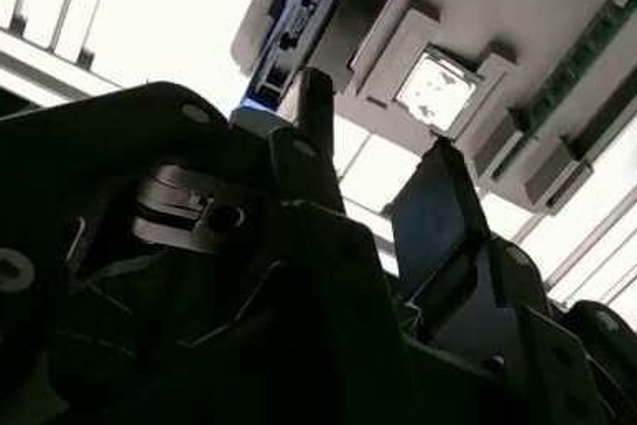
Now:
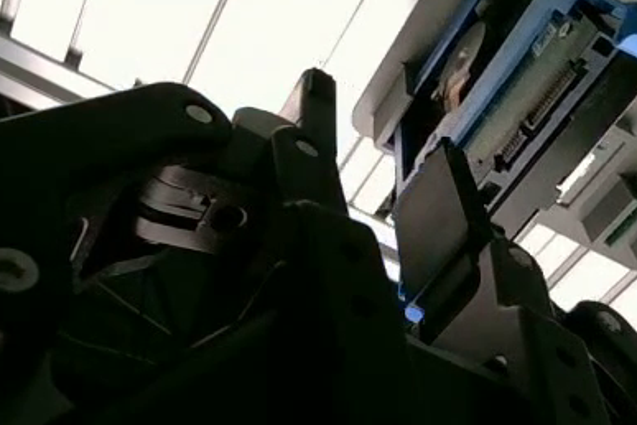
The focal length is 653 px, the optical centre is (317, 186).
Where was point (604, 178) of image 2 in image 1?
[489, 111]
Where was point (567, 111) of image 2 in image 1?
out of view
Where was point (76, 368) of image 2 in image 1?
on the gripper
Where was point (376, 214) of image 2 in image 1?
hidden
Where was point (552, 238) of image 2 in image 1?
hidden
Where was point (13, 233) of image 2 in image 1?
on the gripper
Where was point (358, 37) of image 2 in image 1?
out of view
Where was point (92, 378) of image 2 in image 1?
on the gripper
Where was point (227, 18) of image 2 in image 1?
out of view
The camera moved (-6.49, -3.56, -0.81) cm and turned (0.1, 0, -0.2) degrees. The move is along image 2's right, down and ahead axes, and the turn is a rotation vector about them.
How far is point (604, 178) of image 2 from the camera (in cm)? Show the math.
Match in image 1: (489, 111)
Lens distortion: small
With the camera's turn undone = (489, 111) rotated by (-0.1, 0, 0.2) degrees = (489, 113)
Shift in x = 489 - 604 = -115 px
Pixels from centre = 489 - 317 = 172 px
Depth = (focal length * move right - pixels from centre * move ahead) / shift = (653 * (-6.49) - 172 * (-0.81)) / (-115) = (-4237.97 - (-139.32)) / (-115) = -4098.65 / (-115) = 35.6 cm
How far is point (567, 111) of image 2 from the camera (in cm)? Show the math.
Match in image 1: out of view, so can't triangulate
Estimated depth: about 18.8 cm
